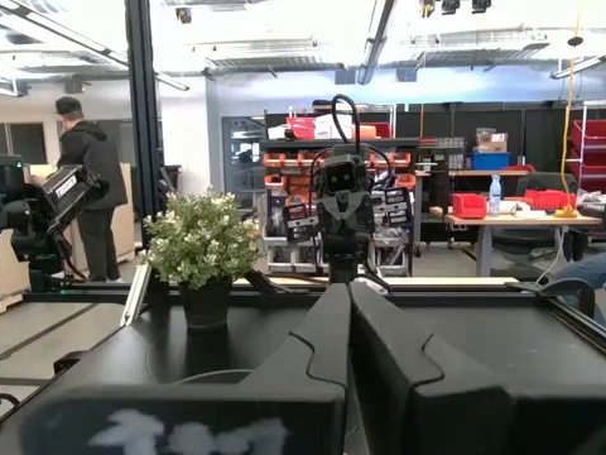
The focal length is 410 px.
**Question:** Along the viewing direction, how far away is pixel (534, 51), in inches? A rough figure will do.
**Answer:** 171 in.

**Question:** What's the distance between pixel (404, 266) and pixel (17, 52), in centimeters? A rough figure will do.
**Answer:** 464 cm.

